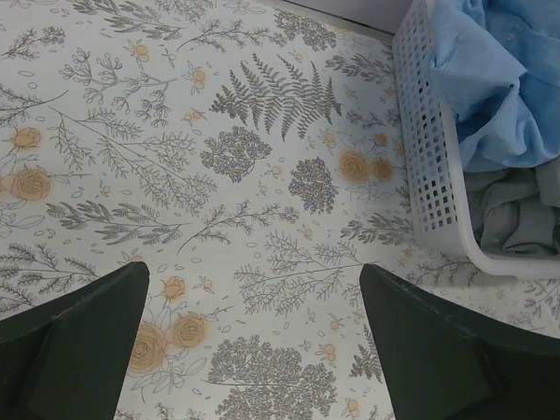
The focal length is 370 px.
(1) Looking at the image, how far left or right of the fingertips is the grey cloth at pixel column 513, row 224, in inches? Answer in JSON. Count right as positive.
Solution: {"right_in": 9.8}
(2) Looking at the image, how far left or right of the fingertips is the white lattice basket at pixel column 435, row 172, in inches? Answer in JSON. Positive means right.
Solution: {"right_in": 7.1}
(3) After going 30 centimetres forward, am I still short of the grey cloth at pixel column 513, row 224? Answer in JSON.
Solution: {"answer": false}
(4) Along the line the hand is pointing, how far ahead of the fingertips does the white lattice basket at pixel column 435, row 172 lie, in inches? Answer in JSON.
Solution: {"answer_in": 7.7}
